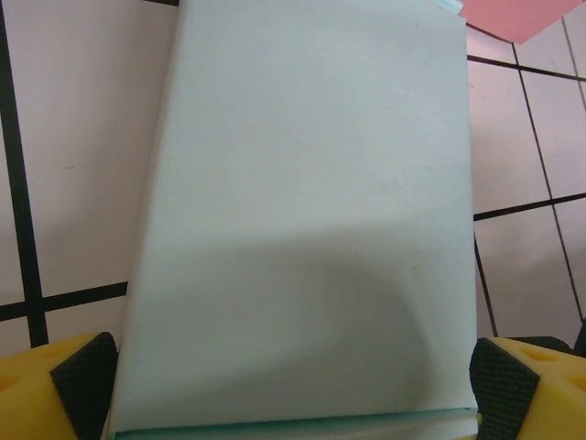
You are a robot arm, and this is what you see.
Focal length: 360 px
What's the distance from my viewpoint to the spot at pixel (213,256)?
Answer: 0.081 m.
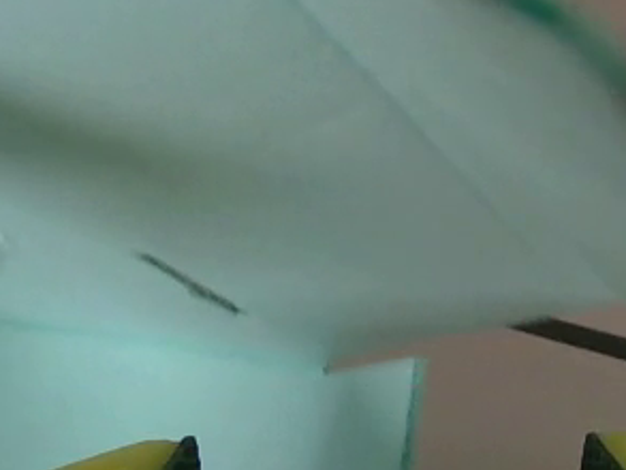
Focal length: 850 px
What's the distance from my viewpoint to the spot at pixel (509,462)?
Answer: 0.148 m.
